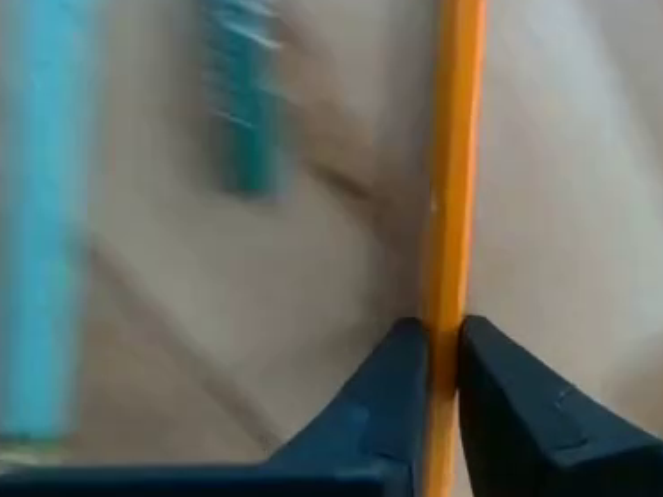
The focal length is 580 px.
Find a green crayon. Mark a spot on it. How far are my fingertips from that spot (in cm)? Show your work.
Where the fingertips would meet: pixel (439, 338), depth ≈ 10.9 cm
Green crayon: pixel (239, 79), depth ≈ 9.1 cm
Ahead = object depth - fingertip depth = 9.1 - 10.9 = -1.8 cm
Right of the fingertips ≈ -3.3 cm
Down from the fingertips ≈ -4.4 cm
Distance = √(ahead² + right² + down²) = √((-1.8)² + (-3.3)² + (-4.4)²) = 5.8 cm
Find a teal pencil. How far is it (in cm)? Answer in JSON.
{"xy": [43, 186], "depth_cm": 9.0}
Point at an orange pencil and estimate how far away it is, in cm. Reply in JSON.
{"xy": [453, 130], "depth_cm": 9.7}
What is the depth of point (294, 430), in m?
0.112
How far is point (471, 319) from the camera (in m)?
0.102
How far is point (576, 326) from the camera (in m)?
0.118
